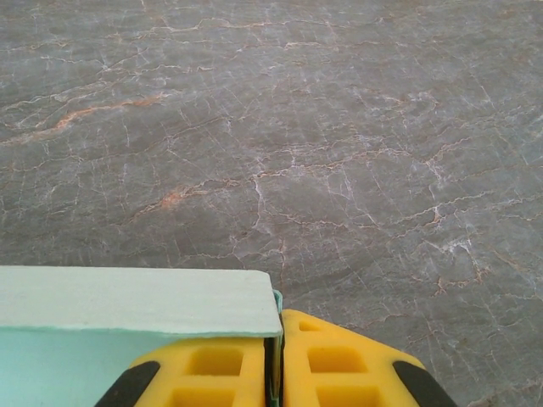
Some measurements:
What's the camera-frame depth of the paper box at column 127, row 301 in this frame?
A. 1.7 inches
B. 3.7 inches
B
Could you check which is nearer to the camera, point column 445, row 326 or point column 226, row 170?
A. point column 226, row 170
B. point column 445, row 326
B
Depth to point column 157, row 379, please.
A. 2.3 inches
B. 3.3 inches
A
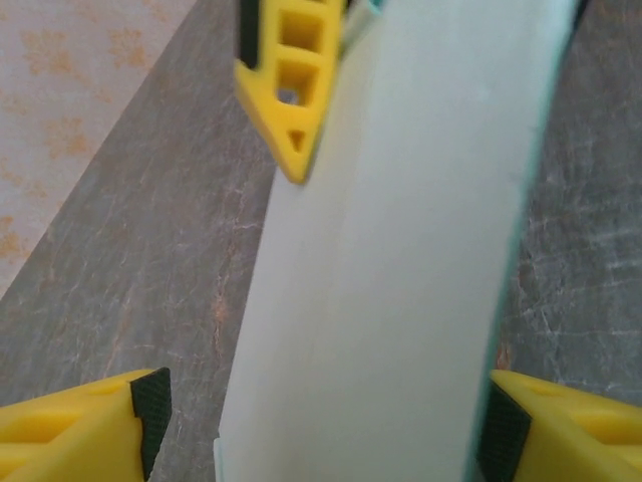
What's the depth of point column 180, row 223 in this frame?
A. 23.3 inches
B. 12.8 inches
B
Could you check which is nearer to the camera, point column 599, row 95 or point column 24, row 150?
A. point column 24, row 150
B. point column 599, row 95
B
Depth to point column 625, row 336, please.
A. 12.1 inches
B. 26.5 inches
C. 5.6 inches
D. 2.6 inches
C
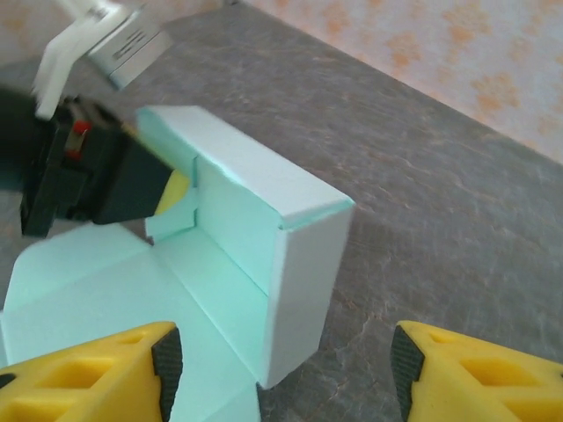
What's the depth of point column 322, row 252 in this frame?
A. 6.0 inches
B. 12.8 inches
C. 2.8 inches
A
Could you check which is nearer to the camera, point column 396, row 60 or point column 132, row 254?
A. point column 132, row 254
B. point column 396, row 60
A
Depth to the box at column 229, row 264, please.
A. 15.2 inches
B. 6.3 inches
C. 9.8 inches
C
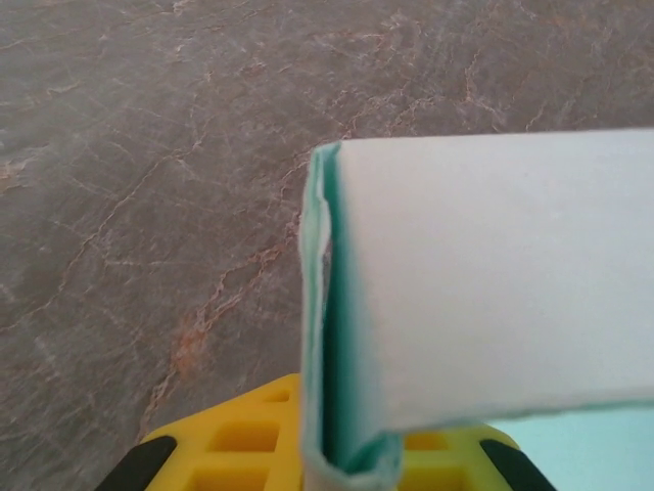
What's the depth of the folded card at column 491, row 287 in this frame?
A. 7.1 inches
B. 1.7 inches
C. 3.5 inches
B
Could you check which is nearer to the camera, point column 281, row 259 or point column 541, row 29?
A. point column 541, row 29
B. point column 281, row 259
B
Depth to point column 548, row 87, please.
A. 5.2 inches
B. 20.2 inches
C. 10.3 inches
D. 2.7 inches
C
